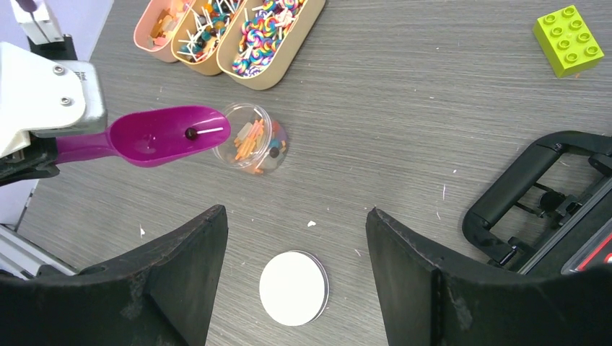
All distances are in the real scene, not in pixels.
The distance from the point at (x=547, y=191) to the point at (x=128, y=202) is 55.0 cm.
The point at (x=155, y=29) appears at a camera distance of 55.9 cm.
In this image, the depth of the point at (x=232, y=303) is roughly 39.4 cm.
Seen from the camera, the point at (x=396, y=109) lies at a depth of 37.2 cm.
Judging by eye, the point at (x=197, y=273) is 10.6 cm from the camera.
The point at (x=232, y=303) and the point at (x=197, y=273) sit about 31.9 cm from each other.
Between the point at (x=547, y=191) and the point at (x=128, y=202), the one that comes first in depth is the point at (x=547, y=191).
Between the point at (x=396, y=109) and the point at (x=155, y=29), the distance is 46.0 cm.
